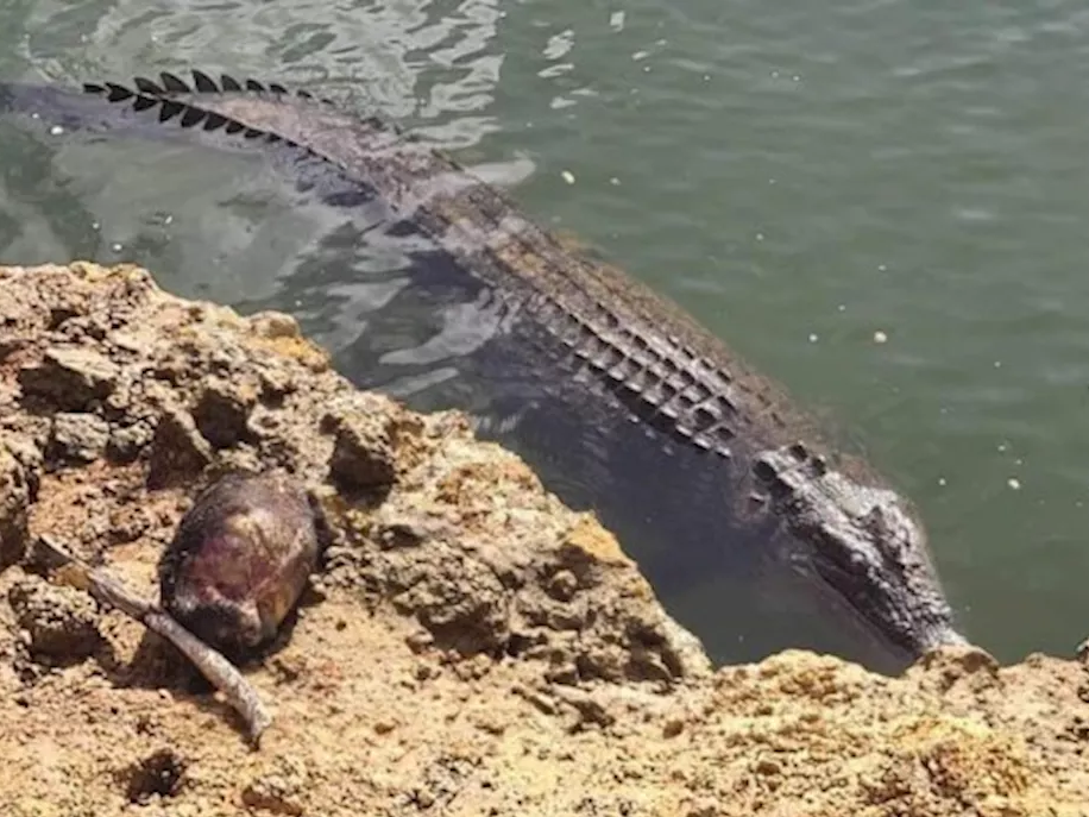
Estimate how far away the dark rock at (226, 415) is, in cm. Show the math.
Endpoints: (219, 382), (219, 448)
Real size ~ 21.8 cm
Size in the image = 448 - 382 = 66 px
Focal length ~ 1570 px
Depth = focal length * real size / size in the image = 1570 * 21.8 / 66 = 518.6 cm
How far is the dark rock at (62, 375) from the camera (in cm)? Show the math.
Endpoints: (17, 376), (117, 383)
Real size ~ 33.4 cm
Size in the image = sqrt((117 - 17)**2 + (383 - 376)**2) = 100 px
Depth = focal length * real size / size in the image = 1570 * 33.4 / 100 = 524.4 cm
